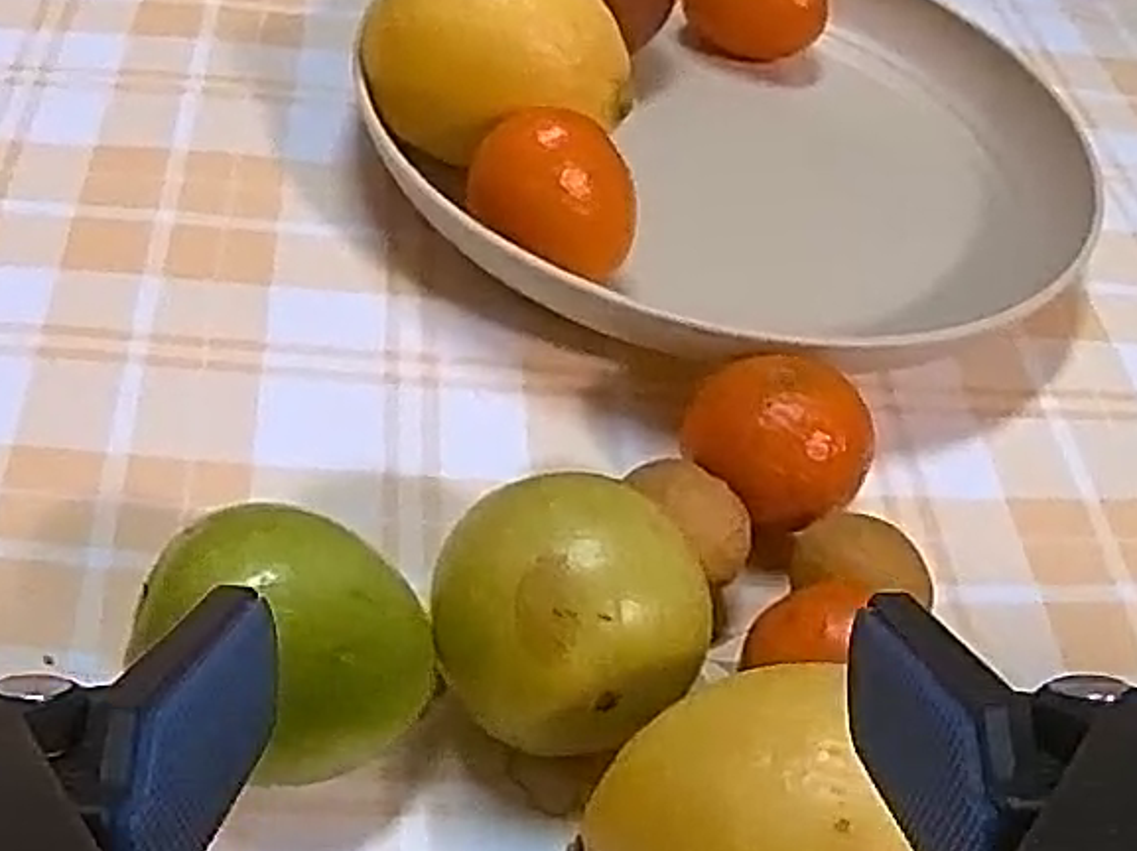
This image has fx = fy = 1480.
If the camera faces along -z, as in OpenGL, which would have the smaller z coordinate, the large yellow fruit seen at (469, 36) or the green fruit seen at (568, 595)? The large yellow fruit
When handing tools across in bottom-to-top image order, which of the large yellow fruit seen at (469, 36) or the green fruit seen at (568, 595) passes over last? The large yellow fruit
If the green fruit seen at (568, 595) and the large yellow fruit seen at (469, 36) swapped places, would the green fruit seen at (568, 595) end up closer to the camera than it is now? No
